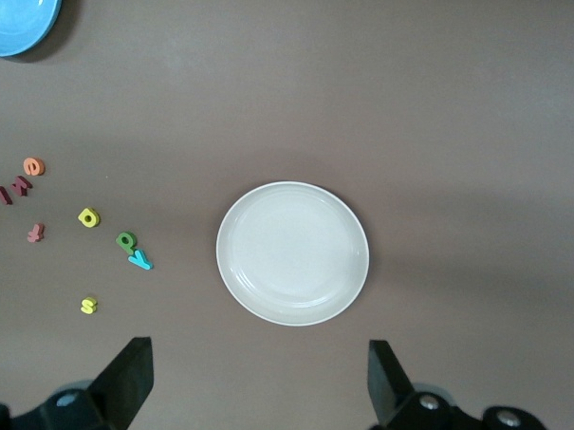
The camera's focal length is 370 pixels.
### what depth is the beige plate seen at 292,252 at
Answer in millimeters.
492 mm

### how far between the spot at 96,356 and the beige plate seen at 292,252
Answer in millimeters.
388 mm

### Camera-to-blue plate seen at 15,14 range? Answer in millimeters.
470 mm

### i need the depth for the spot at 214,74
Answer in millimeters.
452 mm

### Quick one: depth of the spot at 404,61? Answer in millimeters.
413 mm

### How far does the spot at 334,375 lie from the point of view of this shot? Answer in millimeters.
535 mm

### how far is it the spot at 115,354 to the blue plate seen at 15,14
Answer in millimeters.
507 mm

